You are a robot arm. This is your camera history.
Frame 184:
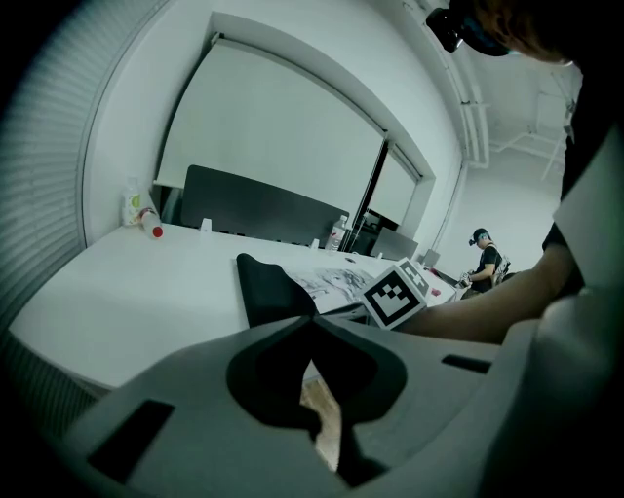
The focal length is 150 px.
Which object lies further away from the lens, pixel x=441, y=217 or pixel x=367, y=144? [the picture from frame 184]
pixel x=441, y=217

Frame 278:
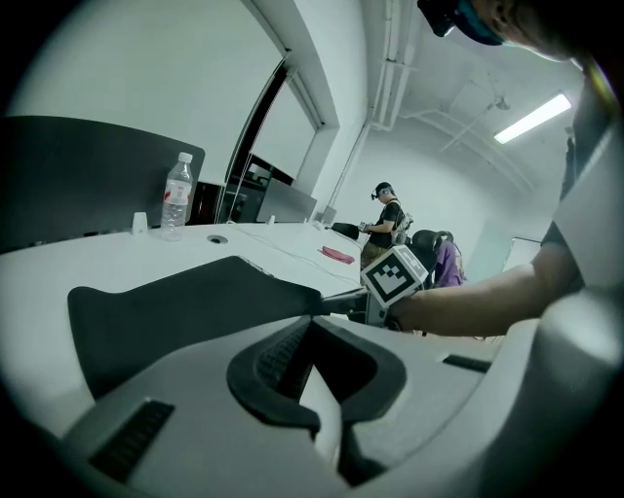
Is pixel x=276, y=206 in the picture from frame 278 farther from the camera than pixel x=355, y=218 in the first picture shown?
No.

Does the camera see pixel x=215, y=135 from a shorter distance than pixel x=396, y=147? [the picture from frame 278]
Yes.

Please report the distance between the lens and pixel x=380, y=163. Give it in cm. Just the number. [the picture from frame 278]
236.2

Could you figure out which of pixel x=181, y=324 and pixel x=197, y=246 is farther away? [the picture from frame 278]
pixel x=197, y=246

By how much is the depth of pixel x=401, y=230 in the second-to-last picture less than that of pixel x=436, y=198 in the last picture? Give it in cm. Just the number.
59.9

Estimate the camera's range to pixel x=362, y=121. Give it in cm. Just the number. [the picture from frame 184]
80.1

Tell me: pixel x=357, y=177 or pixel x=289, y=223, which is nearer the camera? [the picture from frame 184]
pixel x=289, y=223

